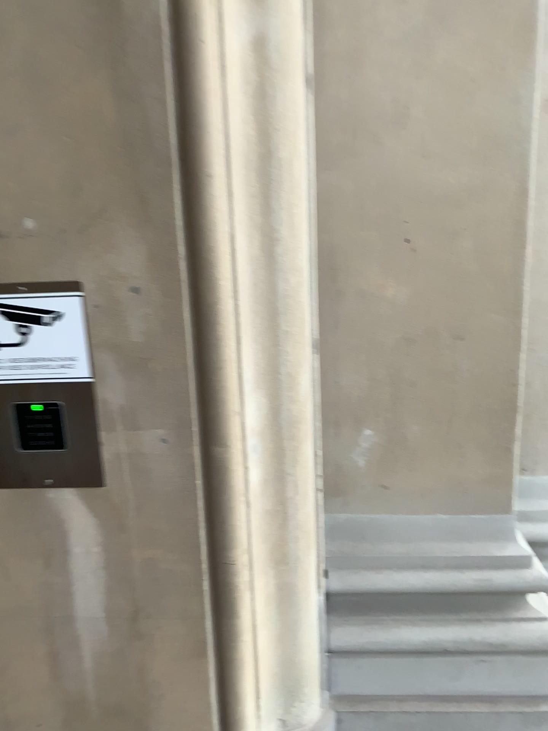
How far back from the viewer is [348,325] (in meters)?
1.32

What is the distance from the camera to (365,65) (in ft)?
3.91

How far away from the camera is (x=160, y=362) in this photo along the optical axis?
0.98 meters

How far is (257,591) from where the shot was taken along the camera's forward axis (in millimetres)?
1193

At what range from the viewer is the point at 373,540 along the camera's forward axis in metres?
1.42

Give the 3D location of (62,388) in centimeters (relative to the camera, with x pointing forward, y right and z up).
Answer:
(100, -35, -5)

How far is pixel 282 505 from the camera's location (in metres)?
1.20

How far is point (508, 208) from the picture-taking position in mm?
1232

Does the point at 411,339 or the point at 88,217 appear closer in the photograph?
the point at 88,217

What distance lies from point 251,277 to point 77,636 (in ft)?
2.39

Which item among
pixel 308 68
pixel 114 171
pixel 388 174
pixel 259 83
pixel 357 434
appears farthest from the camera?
pixel 357 434

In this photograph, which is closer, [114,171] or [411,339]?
[114,171]

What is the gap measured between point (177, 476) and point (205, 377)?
0.18 meters

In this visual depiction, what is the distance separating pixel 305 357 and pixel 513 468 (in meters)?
0.70

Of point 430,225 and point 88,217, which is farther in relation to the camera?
point 430,225

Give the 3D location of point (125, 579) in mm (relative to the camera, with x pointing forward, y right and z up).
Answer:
(1079, -261, -394)

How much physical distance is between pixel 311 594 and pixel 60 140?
0.99 meters

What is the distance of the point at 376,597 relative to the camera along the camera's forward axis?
4.63 ft

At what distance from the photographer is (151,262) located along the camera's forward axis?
3.10 feet

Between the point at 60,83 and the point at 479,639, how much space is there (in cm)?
138

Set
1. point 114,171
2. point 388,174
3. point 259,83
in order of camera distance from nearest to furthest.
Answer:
1. point 114,171
2. point 259,83
3. point 388,174

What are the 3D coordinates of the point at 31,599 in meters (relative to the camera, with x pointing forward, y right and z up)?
(1.11, -0.44, -0.44)

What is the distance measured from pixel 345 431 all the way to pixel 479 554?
42 cm
